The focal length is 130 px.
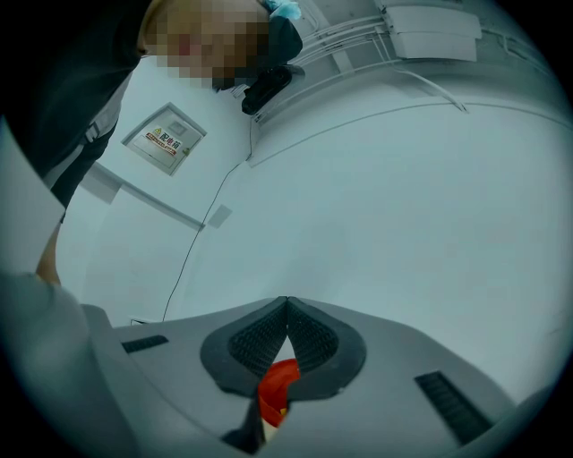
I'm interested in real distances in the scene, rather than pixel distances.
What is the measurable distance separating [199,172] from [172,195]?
284 mm

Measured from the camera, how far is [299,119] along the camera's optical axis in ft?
3.488

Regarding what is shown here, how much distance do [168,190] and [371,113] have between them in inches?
55.77

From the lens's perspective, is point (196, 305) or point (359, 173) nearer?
point (359, 173)

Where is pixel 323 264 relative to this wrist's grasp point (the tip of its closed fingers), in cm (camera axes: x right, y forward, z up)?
(12.8, 34.2, -6.8)

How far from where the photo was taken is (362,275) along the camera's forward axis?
1.203 ft

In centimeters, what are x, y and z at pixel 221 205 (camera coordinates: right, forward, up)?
(-50.6, 95.3, 18.0)

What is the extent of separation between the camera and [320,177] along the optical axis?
0.621m

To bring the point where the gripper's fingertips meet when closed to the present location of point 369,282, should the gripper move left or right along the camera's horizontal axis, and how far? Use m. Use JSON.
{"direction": "right", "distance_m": 0.244}

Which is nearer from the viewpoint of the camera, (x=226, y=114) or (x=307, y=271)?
(x=307, y=271)

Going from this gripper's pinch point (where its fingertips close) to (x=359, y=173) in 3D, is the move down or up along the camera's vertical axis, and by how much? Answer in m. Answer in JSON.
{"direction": "up", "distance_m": 0.290}

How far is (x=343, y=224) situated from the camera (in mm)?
468

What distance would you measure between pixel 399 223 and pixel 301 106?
1586 mm

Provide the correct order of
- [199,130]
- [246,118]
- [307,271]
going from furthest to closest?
[246,118] → [199,130] → [307,271]

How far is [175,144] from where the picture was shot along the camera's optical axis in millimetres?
770

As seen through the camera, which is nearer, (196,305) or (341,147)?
(341,147)

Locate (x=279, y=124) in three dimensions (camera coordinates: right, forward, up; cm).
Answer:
(-9.6, 126.4, 114.3)

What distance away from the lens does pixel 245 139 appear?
1.288 meters

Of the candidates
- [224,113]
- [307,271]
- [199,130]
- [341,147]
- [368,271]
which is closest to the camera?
[368,271]

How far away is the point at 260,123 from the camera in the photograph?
146.1cm

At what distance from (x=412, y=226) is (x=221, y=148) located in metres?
1.445

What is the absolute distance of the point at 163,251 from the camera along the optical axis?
70.2 centimetres

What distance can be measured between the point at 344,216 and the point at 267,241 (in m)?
0.366

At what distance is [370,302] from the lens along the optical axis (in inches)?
12.69

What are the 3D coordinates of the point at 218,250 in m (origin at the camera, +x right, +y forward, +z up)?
(-0.491, 0.887, -0.148)

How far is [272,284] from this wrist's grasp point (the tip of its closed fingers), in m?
0.455

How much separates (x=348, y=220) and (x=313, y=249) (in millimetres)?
165
